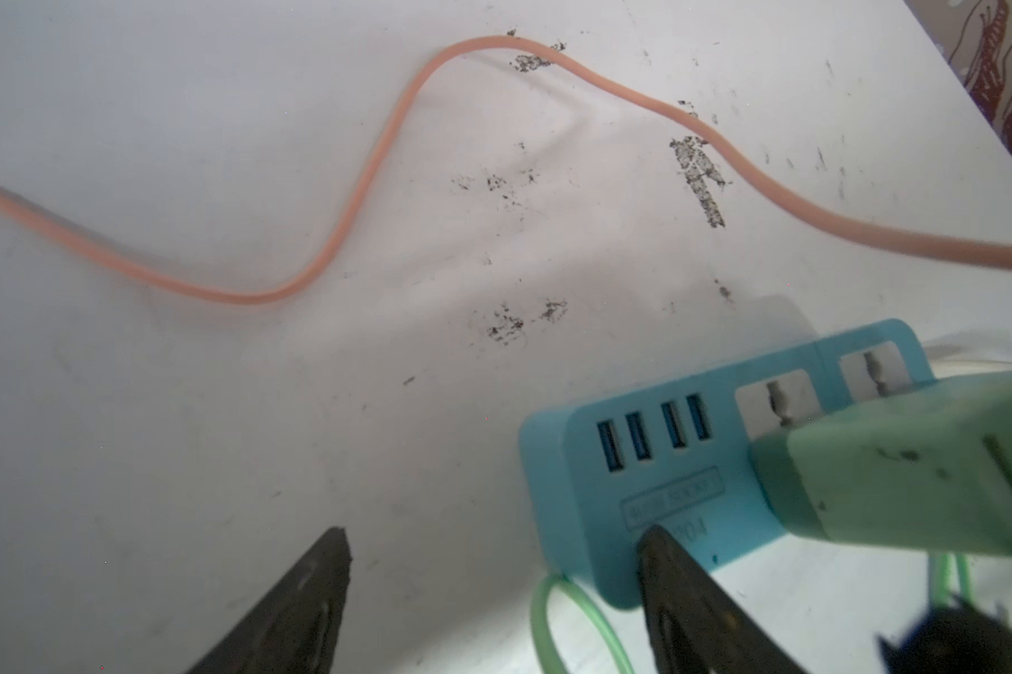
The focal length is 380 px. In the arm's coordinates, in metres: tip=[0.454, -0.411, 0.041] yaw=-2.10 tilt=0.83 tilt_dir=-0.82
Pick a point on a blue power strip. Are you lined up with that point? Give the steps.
Blue power strip: at (633, 460)
Going straight down, the gripper lands at: (468, 529)
Error right in the image ~ 0.039 m
Error up in the image ~ 0.019 m
Image right, in the arm's axes = (cos(yaw), sin(yaw)) = (cos(-2.10), sin(-2.10)) = (-0.505, -0.863)
Image up, in the arm's axes = (-sin(yaw), cos(yaw)) = (0.863, -0.505)
Move = error right * image right + error up * image up = 0.039 * (-0.505, -0.863) + 0.019 * (0.863, -0.505) = (-0.003, -0.043) m
Target = tip + move = (0.454, -0.411) + (-0.003, -0.043) = (0.451, -0.454) m
Distance to move = sqrt((-0.003)**2 + (-0.043)**2) = 0.043 m
Lined up (within 0.02 m)? 0.043 >= 0.02, so no
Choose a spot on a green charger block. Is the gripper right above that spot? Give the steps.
Green charger block: at (907, 471)
Going straight down, the gripper lands at: (468, 529)
Error right in the image ~ 0.081 m
Error up in the image ~ 0.016 m
Image right, in the arm's axes = (cos(yaw), sin(yaw)) = (cos(-2.10), sin(-2.10)) = (-0.505, -0.863)
Image up, in the arm's axes = (-sin(yaw), cos(yaw)) = (0.863, -0.505)
Move = error right * image right + error up * image up = 0.081 * (-0.505, -0.863) + 0.016 * (0.863, -0.505) = (-0.027, -0.078) m
Target = tip + move = (0.454, -0.411) + (-0.027, -0.078) = (0.427, -0.489) m
Distance to move = sqrt((-0.027)**2 + (-0.078)**2) = 0.083 m
Lined up (within 0.02 m)? 0.083 >= 0.02, so no
